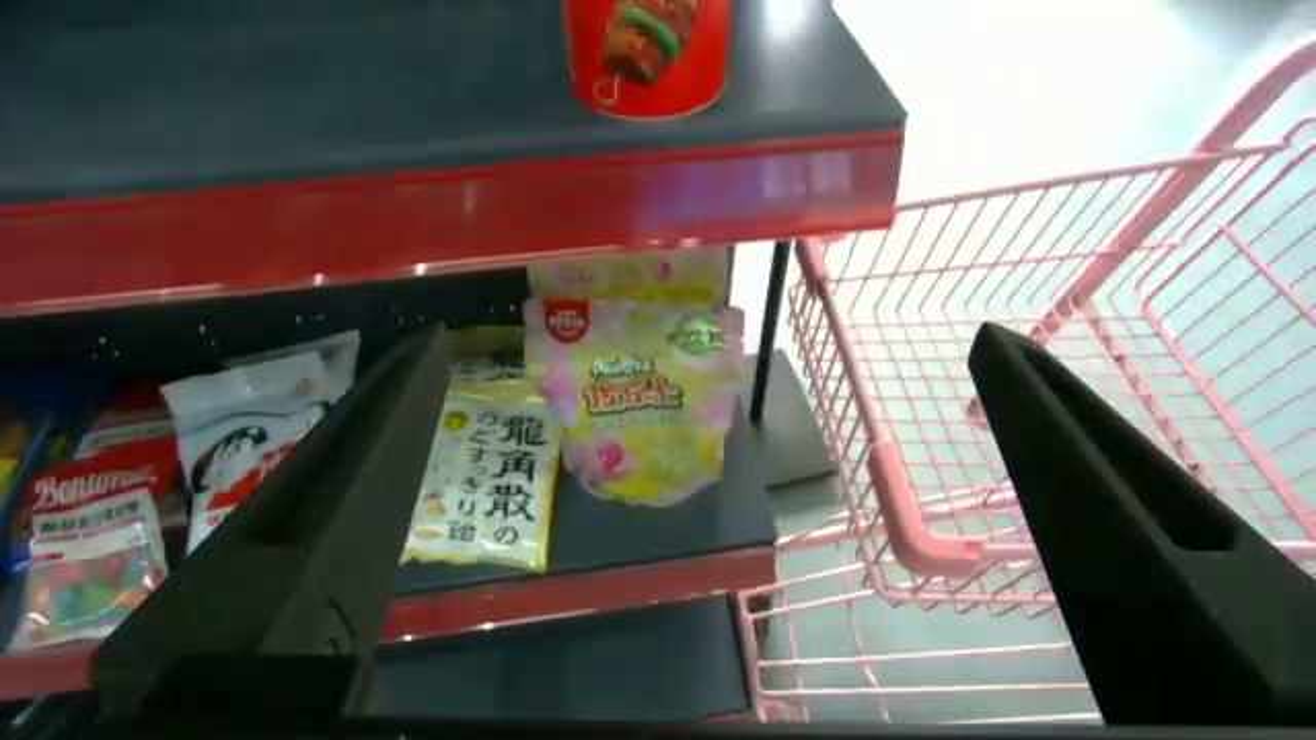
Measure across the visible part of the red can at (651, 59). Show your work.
Physical span ≈ 6.0 cm
Opposite edges: (568, 59), (726, 59)
Apparent span = 726 - 568 = 158 px
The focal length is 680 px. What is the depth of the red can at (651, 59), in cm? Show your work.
Depth = focal length * physical span / apparent span = 680 * 6.0 / 158 = 25.8 cm
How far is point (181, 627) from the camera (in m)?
0.065
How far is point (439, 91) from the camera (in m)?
0.283
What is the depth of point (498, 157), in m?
0.254
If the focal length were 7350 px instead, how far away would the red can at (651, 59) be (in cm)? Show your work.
Depth = focal length * physical span / apparent span = 7350 * 6.0 / 158 = 279.1 cm
